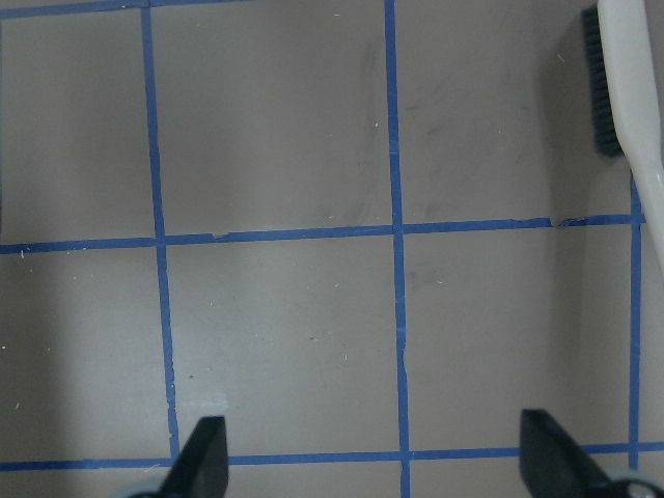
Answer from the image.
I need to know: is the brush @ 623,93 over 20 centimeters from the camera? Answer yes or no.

Yes.

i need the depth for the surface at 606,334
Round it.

Approx. 49 centimeters.

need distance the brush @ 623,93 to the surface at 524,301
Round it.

Approx. 21 centimeters.

